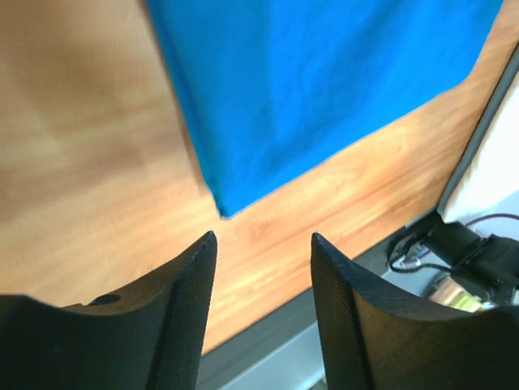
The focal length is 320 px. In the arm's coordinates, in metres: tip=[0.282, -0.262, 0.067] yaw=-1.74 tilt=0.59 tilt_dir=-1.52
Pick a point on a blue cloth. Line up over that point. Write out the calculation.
Blue cloth: pixel (281, 81)
Spot straight below the gripper: (224, 195)
Error right in the image: about 0.034 m
Error up in the image: about 0.056 m
Image right, in the arm's axes = (cos(yaw), sin(yaw)) = (cos(-1.74), sin(-1.74)) = (-0.168, -0.986)
Image up, in the arm's axes = (-sin(yaw), cos(yaw)) = (0.986, -0.168)
Move = error right * image right + error up * image up = 0.034 * (-0.168, -0.986) + 0.056 * (0.986, -0.168) = (0.050, -0.043) m
New position = tip + move = (0.282, -0.262) + (0.050, -0.043) = (0.332, -0.305) m
Length of the move = sqrt(0.050^2 + (-0.043)^2) = 0.066 m
Lined up already (within 0.02 m)? 0.066 >= 0.02, so no
